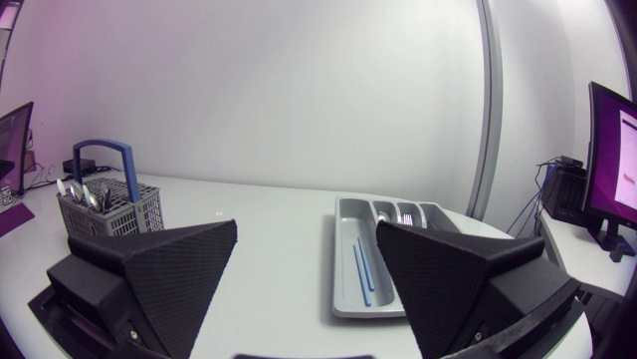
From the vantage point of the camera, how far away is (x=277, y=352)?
194 millimetres

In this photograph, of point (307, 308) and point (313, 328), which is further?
point (307, 308)

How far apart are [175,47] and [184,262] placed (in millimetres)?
961

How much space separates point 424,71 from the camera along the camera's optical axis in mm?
719

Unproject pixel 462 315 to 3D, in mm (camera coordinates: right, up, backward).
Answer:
(45, -43, -44)

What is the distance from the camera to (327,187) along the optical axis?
0.82 m

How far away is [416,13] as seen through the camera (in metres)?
0.66

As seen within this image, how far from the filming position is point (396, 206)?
20.65 inches

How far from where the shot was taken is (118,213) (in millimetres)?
244

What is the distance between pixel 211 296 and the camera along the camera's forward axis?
0.08 meters

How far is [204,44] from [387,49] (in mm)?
684

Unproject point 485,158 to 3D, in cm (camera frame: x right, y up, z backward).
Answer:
(55.7, 3.2, -55.8)

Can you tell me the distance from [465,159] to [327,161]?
587 mm

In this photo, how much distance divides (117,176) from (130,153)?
0.75m

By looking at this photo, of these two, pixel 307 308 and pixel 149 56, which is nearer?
pixel 307 308

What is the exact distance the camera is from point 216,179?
0.82 metres

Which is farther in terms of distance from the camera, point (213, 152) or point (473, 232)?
point (213, 152)

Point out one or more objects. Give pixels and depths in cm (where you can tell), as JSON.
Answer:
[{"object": "organizer", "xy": [348, 279], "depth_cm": 33.8}, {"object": "basket", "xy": [107, 208]}]
